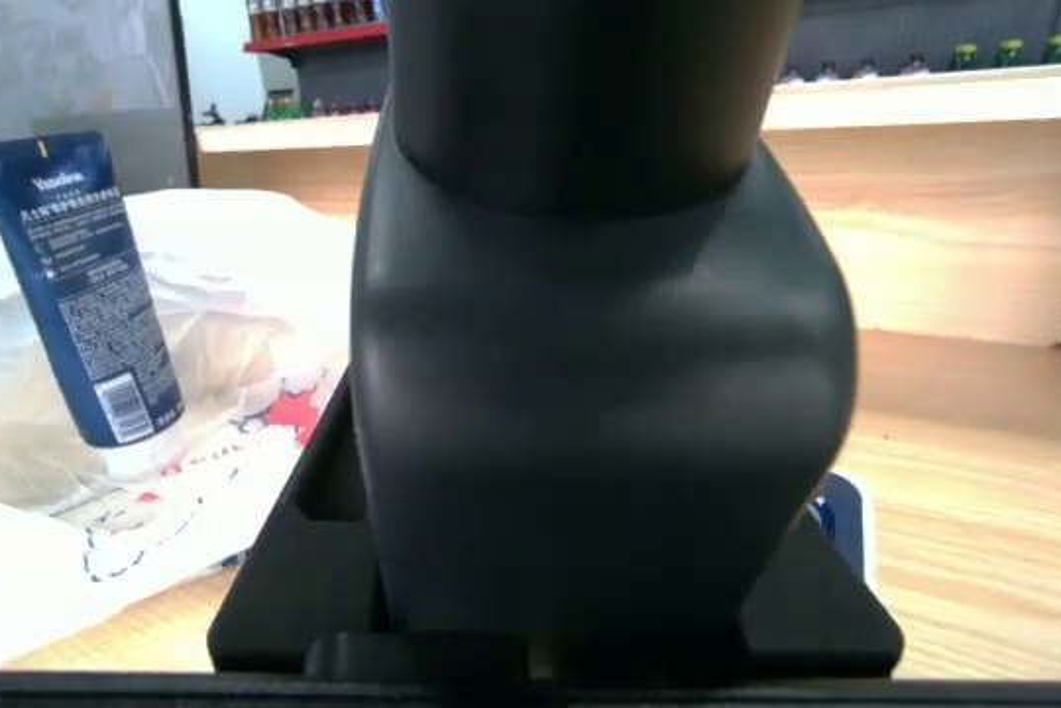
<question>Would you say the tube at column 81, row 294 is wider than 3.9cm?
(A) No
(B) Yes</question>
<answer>B</answer>
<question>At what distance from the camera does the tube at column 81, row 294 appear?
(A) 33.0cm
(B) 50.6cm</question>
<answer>A</answer>
